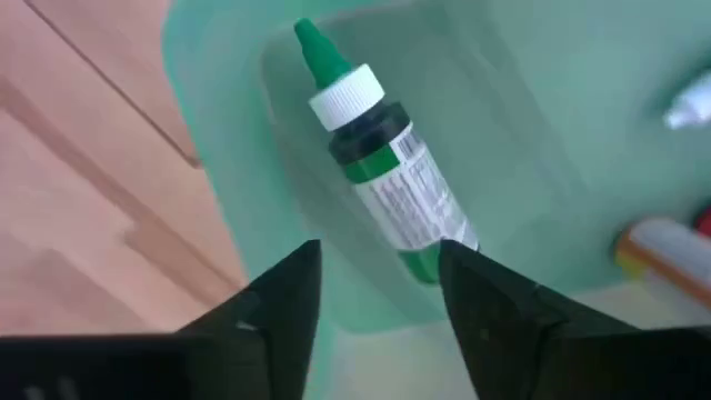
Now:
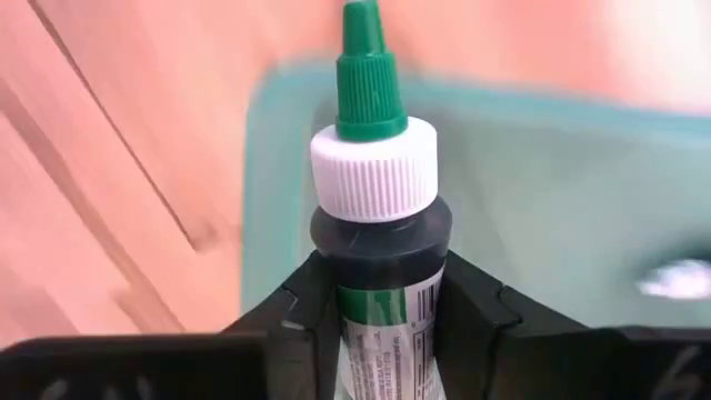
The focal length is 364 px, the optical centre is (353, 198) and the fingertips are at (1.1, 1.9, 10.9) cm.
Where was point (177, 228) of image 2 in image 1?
[173, 151]
